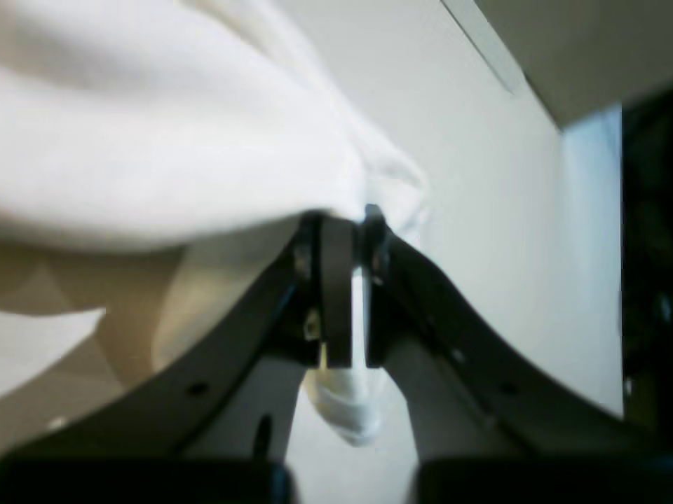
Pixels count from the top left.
Range to the point at (425, 72)?
=> 32.9 centimeters
Tell me the distance from the viewpoint to the point at (474, 432).
=> 5.4 centimeters
Measure the point at (566, 181) to the point at (65, 413), straight line.
=> 54.7 centimeters
i need the depth for the point at (65, 413)
=> 14.7 centimeters
